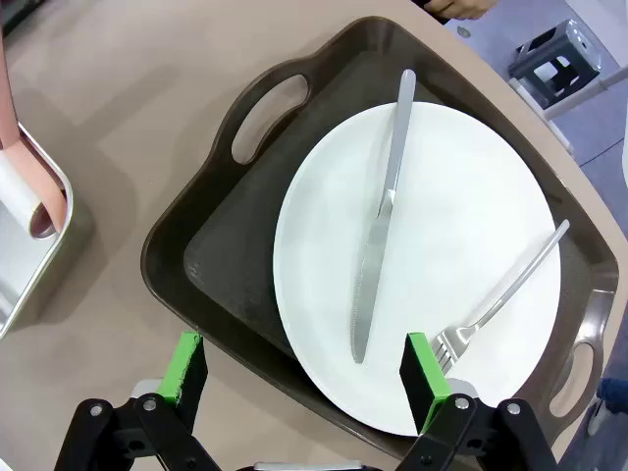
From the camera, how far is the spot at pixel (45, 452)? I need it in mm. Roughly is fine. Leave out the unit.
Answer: 189
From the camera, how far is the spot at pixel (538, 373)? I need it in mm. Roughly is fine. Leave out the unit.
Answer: 281
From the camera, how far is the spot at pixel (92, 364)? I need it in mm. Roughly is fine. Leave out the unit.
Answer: 211
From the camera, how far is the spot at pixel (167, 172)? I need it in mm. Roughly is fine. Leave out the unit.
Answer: 238
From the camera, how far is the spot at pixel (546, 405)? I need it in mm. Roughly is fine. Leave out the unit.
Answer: 279
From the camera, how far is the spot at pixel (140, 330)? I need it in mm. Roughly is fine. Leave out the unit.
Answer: 222
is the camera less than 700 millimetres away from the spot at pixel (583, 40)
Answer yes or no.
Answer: No.
